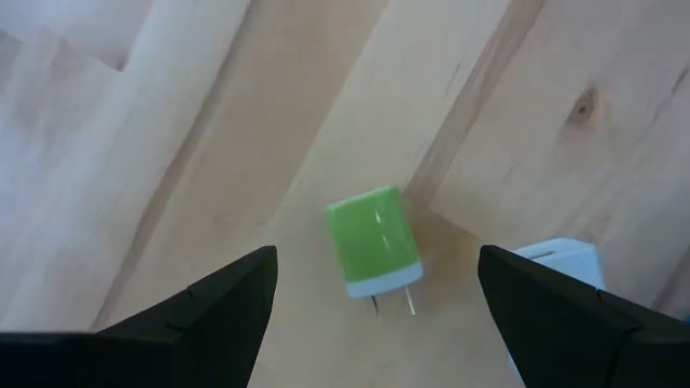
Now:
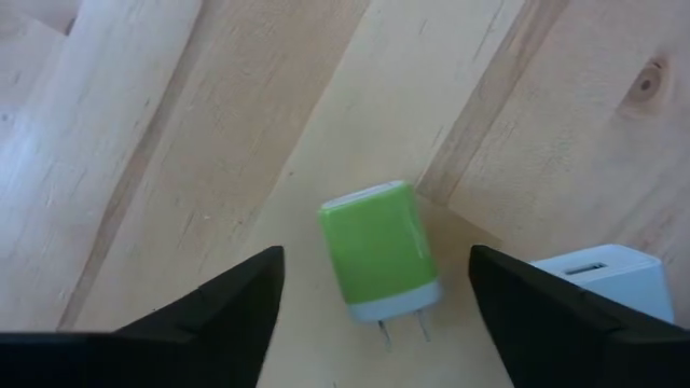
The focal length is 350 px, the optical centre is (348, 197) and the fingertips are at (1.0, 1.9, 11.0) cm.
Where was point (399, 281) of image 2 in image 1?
[389, 262]
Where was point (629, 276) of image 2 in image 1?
[570, 258]
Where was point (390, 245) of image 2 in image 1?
[382, 234]
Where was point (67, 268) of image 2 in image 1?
[107, 265]
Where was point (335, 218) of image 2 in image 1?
[339, 213]
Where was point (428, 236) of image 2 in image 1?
[413, 230]
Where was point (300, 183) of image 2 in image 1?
[308, 189]
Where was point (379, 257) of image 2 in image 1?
[373, 243]
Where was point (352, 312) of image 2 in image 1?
[348, 289]
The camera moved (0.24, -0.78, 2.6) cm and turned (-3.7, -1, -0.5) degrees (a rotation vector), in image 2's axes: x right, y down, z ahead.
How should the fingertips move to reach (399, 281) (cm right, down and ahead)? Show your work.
In image 1: (389, 262)
Lens distortion: small
Without the rotation = (389, 262) rotated by (3.7, 1, 0.5) degrees = (394, 239)
Disparity in y = 239 − 281 = -42 px
Pixels from centre = 239 − 197 = 42 px
Depth = (focal length × move down − pixels from centre × move ahead) ÷ disparity = (350 × (-0.78) − 42 × 2.6) ÷ (-42) = (-273 − 109.2) ÷ (-42) = -382.2 ÷ (-42) = 9.1 cm
Right of the camera = (x − centre x) × depth ÷ focal length = (399 − 348) × 9.1 ÷ 350 = 1.3 cm
Down from the camera = (y − centre y) × depth ÷ focal length = (281 − 197) × 9.1 ÷ 350 = 2.2 cm
From the fingertips = (right, down, depth) − fingertips = (1.3, 2.2, 9.1) − (1.0, 1.9, 11.0) = (0.3, 0.3, -1.9) cm
Would the fingertips close on that exact spot? yes
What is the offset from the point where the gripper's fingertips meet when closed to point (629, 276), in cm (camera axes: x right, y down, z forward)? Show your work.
In image 1: (570, 258)
Lens distortion: small
Without the rotation = (570, 258) rotated by (3.7, 1, 0.5) degrees = (576, 237)
Disparity in x = 576 − 629 = -53 px
Pixels from centre = 576 − 348 = 228 px
Depth = (focal length × move right − pixels from centre × move ahead) ÷ disparity = (350 × 0.24 − 228 × 2.6) ÷ (-53) = (84 − 592.8) ÷ (-53) = -508.8 ÷ (-53) = 9.6 cm
Right of the camera = (x − centre x) × depth ÷ focal length = (629 − 348) × 9.6 ÷ 350 = 7.7 cm
Down from the camera = (y − centre y) × depth ÷ focal length = (276 − 197) × 9.6 ÷ 350 = 2.2 cm
From the fingertips = (right, down, depth) − fingertips = (7.7, 2.2, 9.6) − (1.0, 1.9, 11.0) = (6.7, 0.3, -1.4) cm
Would the fingertips close on that exact spot? no
